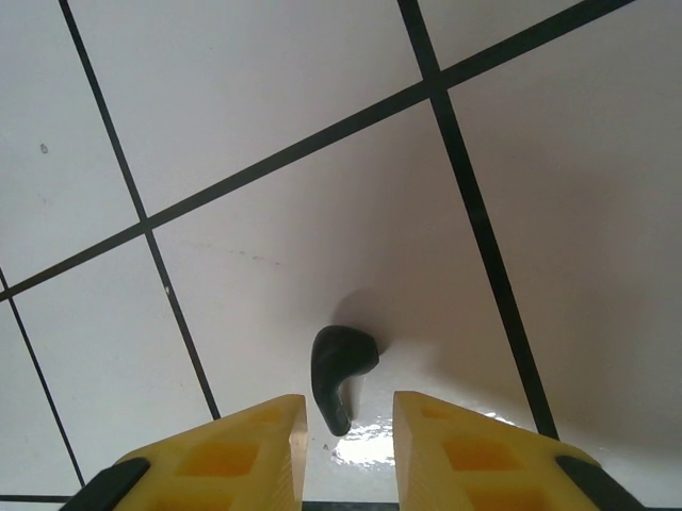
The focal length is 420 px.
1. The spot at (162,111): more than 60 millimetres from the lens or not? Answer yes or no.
yes
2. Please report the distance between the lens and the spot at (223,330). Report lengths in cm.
13.0 centimetres
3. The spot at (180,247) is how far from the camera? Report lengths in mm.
131 millimetres
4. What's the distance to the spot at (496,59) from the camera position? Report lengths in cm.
8.3 centimetres
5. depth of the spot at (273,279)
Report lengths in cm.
11.8 centimetres
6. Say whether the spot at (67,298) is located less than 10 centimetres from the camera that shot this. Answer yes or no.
no
